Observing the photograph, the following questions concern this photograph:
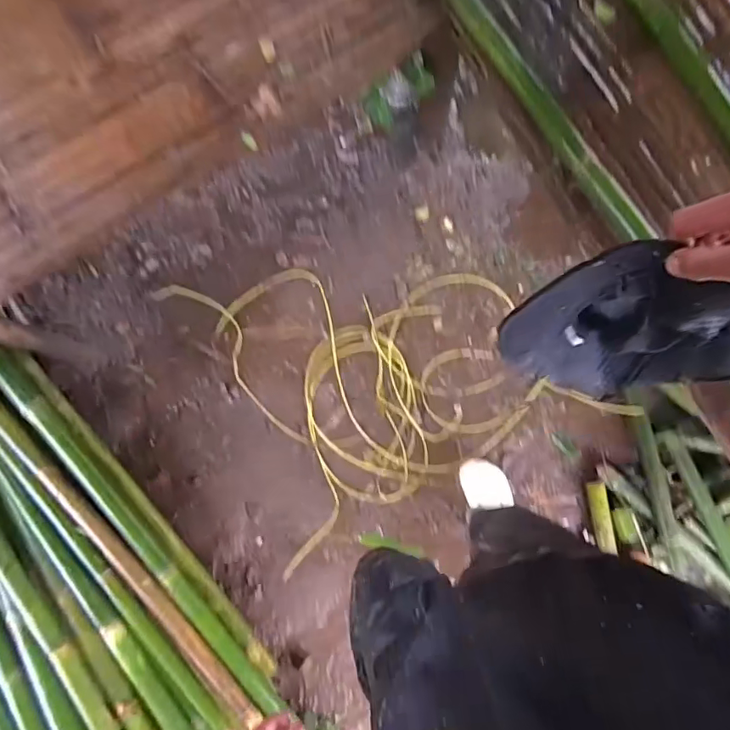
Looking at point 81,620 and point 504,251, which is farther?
point 504,251

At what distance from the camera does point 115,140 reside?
1.06 meters

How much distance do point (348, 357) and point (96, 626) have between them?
869mm

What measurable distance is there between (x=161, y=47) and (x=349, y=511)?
3.595 feet

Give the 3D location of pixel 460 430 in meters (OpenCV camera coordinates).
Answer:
(0.262, 0.182, 1.417)

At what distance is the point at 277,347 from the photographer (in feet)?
4.86

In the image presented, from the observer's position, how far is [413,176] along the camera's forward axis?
1.53 meters

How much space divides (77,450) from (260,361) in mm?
484

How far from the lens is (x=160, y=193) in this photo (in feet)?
3.51

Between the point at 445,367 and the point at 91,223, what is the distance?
875mm

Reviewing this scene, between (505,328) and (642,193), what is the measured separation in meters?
0.58

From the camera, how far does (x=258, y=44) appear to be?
1066mm

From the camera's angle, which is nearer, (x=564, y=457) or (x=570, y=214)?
(x=570, y=214)

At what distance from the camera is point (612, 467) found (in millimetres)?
1361

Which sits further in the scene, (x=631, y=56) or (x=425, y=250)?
(x=425, y=250)

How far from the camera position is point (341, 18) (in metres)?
1.06

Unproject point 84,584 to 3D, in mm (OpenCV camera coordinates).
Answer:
(-628, 498, 1204)

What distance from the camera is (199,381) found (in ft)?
4.86

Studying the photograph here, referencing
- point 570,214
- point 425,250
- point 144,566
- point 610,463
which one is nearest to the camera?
point 570,214

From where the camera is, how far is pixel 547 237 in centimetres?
148.6

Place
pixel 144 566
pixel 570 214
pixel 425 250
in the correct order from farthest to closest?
pixel 425 250
pixel 144 566
pixel 570 214

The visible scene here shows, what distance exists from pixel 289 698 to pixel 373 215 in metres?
1.32

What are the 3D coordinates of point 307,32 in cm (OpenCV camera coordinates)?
(-10.4, -62.1, 106.0)
